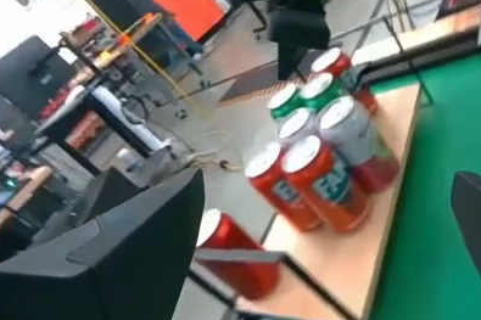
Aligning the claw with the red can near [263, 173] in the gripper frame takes 4.8 cm left and 17.6 cm down.
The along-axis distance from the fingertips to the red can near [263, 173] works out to 34.0 cm.
